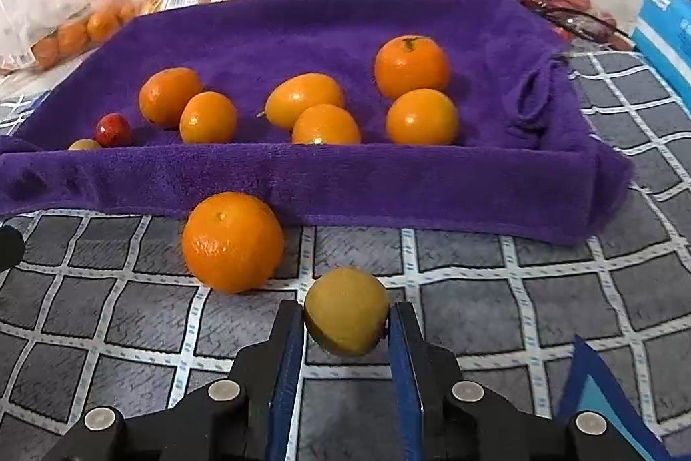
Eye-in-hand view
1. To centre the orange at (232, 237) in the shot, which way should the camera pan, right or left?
Left.
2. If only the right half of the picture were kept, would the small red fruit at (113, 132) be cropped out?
Yes.
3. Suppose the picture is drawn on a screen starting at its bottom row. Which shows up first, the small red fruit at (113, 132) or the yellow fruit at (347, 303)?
The yellow fruit.
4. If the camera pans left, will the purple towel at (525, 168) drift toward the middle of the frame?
No.
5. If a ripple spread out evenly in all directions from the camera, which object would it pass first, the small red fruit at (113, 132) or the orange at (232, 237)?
The orange.
